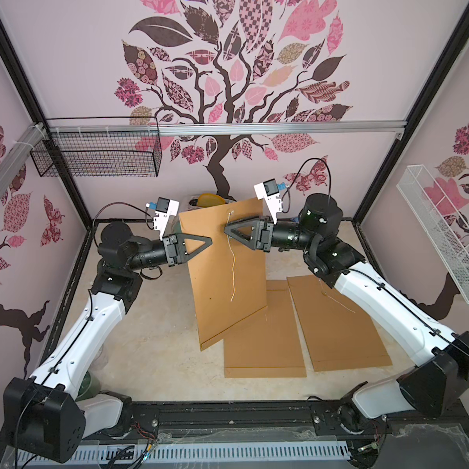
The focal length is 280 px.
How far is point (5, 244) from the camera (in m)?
0.78
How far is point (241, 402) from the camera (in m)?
0.79
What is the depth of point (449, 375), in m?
0.40
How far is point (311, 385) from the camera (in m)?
0.82
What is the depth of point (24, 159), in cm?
81.8
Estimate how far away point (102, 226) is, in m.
1.23
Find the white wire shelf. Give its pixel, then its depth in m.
(430, 208), 0.872 m
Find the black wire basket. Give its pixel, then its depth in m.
(84, 155), 1.224 m
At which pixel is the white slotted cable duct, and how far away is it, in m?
(252, 451), 0.713 m
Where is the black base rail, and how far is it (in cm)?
(419, 434), 73.7 cm
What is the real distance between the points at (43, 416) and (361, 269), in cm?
55.3
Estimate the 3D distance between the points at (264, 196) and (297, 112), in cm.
50.5
